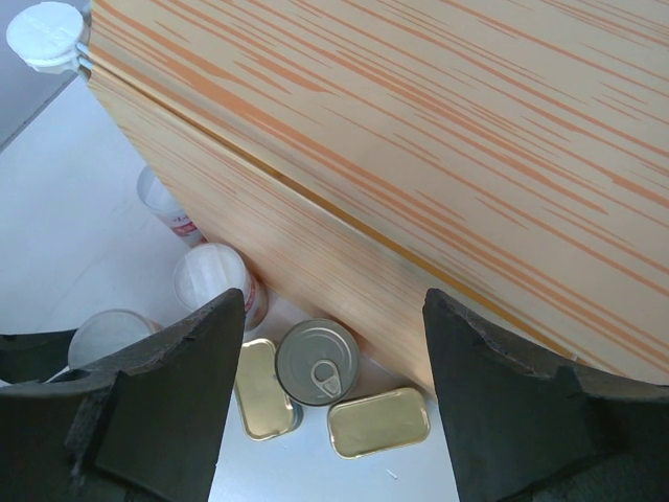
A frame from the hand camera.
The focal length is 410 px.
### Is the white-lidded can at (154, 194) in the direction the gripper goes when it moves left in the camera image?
Yes

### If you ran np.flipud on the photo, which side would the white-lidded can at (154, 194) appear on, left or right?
Left

